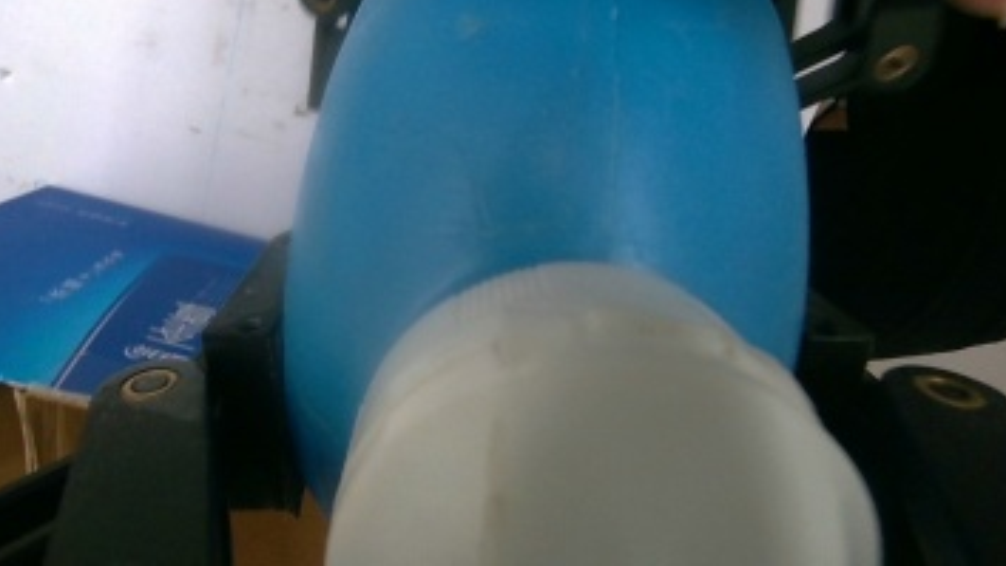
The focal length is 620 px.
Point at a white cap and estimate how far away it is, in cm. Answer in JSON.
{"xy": [606, 439], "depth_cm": 5.5}
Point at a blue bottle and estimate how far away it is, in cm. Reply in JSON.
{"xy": [549, 115], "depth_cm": 7.7}
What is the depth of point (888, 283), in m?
0.40
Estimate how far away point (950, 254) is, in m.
0.39
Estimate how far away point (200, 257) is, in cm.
30.7
